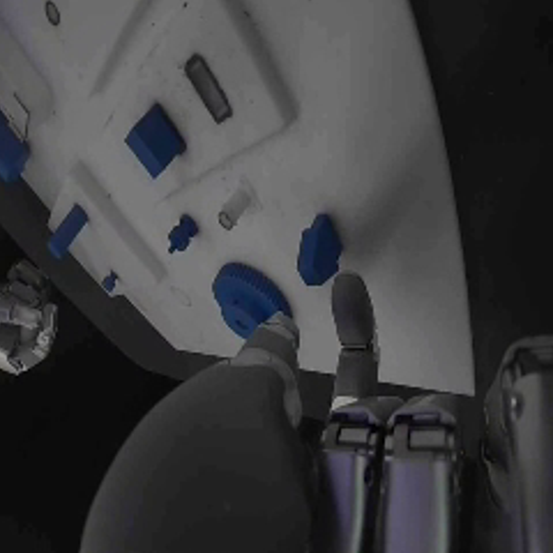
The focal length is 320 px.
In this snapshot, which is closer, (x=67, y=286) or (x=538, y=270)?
(x=538, y=270)

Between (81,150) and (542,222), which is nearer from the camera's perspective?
(542,222)

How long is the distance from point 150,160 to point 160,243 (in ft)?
0.348

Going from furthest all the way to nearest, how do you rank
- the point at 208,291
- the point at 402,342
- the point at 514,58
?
the point at 208,291 → the point at 402,342 → the point at 514,58

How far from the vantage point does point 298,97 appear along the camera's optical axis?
11.4cm

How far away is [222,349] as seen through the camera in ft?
1.030

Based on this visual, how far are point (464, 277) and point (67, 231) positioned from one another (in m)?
0.272

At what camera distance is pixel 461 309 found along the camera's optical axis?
0.418 feet

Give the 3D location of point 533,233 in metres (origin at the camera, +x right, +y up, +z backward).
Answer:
(0.097, 0.019, -0.096)

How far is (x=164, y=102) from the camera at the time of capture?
0.440 ft

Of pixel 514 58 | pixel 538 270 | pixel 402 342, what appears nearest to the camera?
pixel 514 58

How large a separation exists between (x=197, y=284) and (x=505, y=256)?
21.2 cm

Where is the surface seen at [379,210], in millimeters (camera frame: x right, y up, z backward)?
(42, 23, -125)

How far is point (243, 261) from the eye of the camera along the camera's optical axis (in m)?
0.197

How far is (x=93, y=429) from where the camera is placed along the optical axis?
0.961 meters

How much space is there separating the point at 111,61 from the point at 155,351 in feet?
1.394

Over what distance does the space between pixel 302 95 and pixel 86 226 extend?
0.227m

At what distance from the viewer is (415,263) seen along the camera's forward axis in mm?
130

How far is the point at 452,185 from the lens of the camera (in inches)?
4.05

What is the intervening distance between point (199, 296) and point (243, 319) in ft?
0.240

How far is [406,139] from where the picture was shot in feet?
0.334

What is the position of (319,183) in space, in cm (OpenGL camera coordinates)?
(1.8, 3.3, -13.4)
